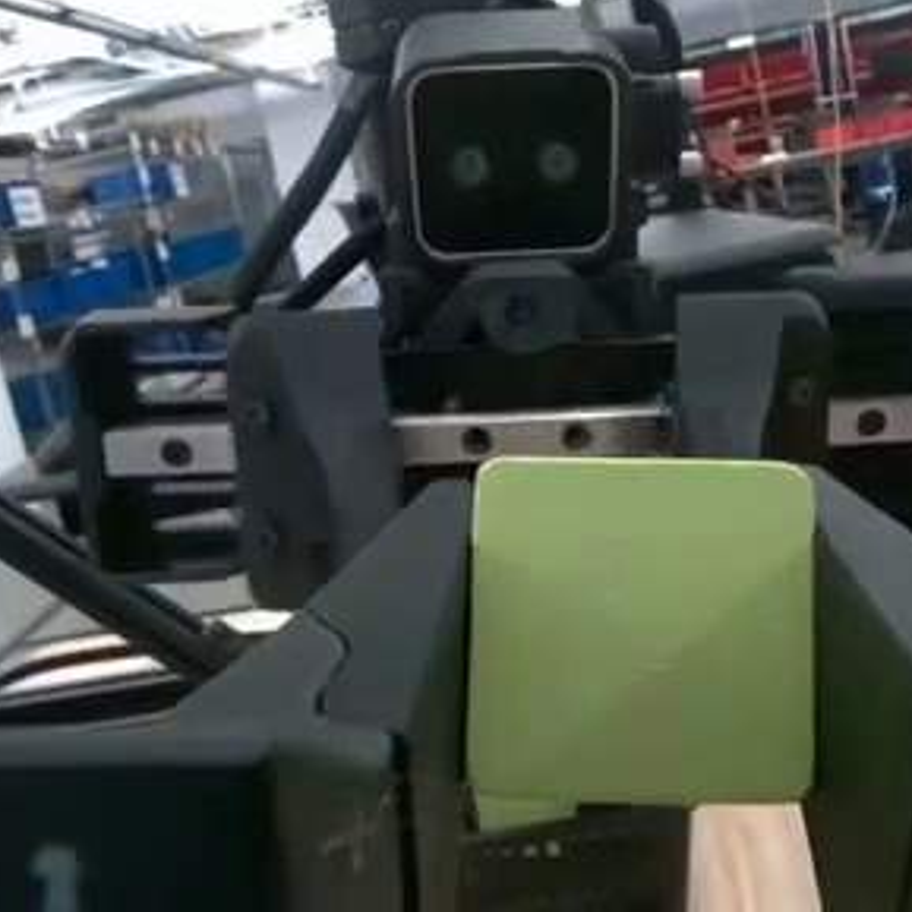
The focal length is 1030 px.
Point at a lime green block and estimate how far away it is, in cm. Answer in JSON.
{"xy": [645, 553], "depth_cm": 9.0}
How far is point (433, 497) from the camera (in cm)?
9.9
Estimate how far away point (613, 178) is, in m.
0.214
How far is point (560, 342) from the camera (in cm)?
20.8
